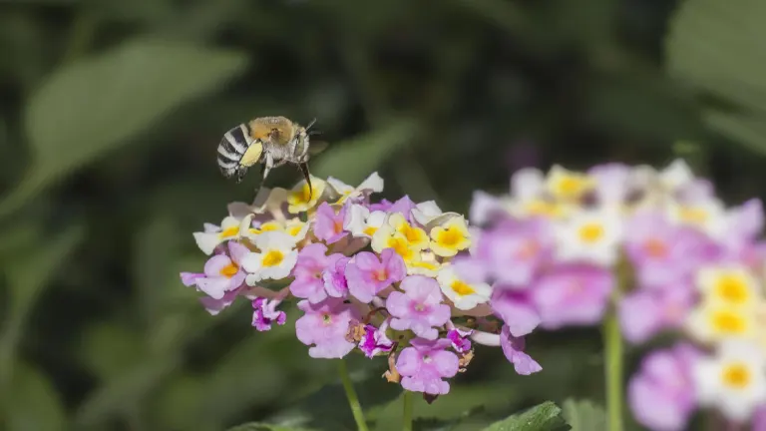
real distance the lantana flower cluster near (357, 278) to the pink flower near (664, 249) = 3.3 cm
physical length of the lantana flower cluster near (357, 278) = 4.0 cm
sensor-to-pink flower near (664, 249) distance = 16.6 cm
